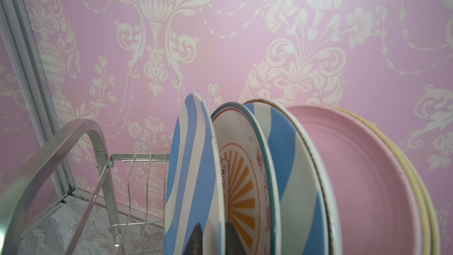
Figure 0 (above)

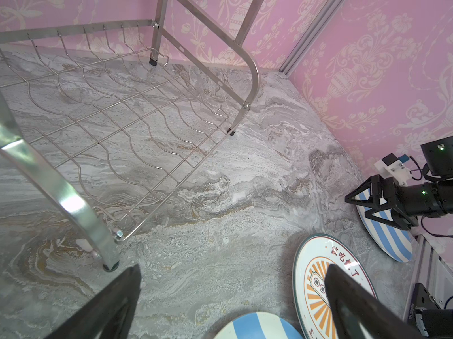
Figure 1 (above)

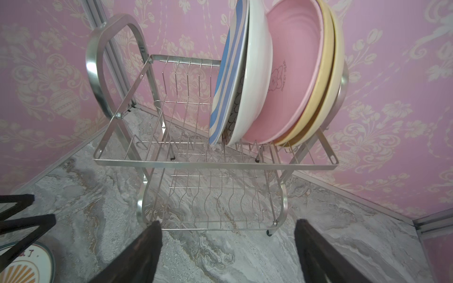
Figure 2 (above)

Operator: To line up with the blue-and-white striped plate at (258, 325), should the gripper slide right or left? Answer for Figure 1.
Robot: Right
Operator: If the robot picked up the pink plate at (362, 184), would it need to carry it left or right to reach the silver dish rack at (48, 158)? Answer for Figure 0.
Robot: Left
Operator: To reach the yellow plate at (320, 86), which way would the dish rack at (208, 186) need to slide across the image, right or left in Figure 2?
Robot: Right
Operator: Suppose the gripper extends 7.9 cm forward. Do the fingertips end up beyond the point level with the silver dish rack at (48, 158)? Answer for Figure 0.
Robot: Yes
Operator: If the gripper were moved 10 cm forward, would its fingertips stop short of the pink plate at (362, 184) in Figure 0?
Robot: No
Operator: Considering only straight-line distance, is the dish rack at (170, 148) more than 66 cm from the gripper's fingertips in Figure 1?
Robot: No
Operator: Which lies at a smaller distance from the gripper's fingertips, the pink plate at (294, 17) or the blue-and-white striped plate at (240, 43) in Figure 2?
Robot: The blue-and-white striped plate
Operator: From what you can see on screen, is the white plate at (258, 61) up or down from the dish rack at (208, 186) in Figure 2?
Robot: Up
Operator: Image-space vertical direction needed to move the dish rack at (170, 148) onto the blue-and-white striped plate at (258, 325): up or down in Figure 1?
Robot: Down
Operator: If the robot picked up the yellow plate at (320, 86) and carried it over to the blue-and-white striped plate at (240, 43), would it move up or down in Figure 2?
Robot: Up
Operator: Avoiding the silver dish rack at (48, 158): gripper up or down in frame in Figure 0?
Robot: Down
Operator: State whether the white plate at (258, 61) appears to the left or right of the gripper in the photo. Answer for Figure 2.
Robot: Right
